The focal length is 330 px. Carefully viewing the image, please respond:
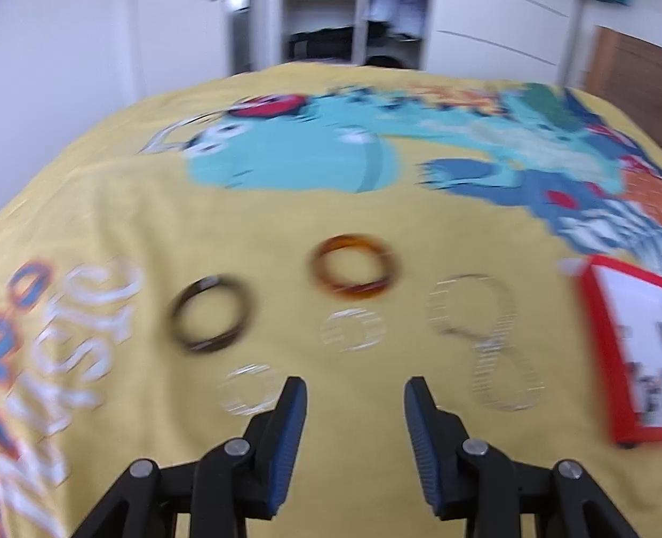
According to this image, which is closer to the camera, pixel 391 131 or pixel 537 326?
pixel 537 326

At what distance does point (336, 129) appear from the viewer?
1.810 ft

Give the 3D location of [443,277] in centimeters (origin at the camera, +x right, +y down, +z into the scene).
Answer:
(10.8, 0.7, 30.2)

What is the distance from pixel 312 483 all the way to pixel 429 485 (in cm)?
13.7

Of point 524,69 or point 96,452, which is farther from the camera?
point 524,69

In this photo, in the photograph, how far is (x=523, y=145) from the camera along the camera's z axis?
55.8cm

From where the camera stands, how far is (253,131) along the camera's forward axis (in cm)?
55.1

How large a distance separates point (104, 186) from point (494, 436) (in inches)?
23.60

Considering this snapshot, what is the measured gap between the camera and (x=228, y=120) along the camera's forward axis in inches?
24.00

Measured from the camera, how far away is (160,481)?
62 millimetres

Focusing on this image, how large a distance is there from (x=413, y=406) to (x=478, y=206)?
0.349 meters

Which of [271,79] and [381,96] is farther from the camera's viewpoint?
[271,79]

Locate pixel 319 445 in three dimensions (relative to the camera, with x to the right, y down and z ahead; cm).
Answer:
(-0.9, 11.5, 19.3)

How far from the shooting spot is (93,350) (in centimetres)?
23.1

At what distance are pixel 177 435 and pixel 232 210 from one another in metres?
0.257

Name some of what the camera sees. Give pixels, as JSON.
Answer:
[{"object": "dark bangle", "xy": [212, 313]}, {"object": "amber bangle", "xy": [354, 273]}, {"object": "silver chain necklace", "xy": [489, 341]}]

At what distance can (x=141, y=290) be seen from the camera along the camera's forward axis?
0.283m

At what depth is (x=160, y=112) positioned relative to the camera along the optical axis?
2.402 ft
